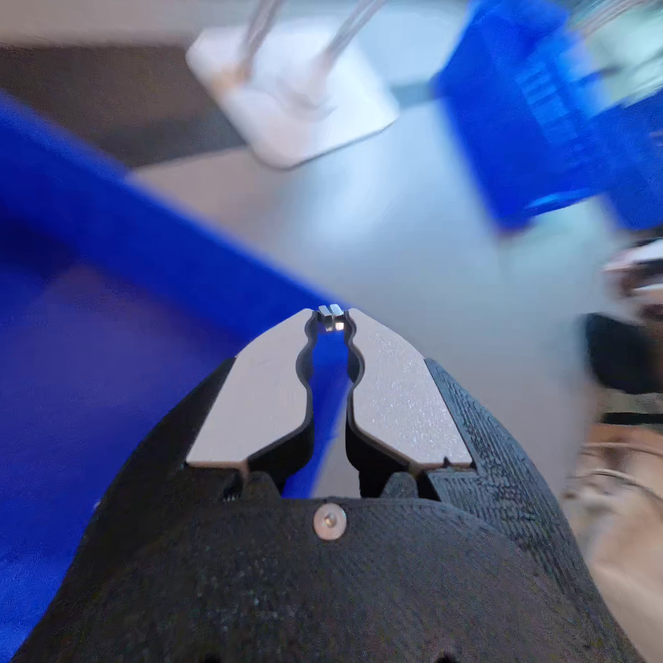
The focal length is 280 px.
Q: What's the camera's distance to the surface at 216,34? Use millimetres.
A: 315 millimetres
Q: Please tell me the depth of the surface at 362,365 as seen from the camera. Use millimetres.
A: 93 millimetres
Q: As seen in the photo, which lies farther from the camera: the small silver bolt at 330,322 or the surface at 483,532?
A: The small silver bolt at 330,322
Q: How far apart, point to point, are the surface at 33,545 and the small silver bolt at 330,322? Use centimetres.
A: 22.8 centimetres
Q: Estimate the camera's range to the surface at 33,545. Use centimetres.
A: 16.9 centimetres
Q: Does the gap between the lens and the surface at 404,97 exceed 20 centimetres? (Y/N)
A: Y
